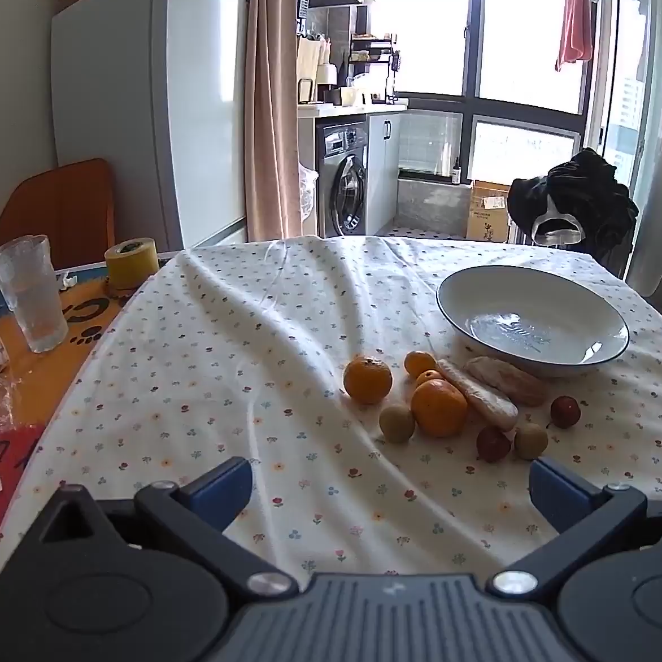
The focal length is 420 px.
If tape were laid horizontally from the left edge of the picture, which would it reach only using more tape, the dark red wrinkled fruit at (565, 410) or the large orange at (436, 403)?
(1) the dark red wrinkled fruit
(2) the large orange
(1)
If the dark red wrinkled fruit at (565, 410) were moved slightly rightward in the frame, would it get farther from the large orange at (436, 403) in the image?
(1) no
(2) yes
(2)
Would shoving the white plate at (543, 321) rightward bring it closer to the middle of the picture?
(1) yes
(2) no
(2)
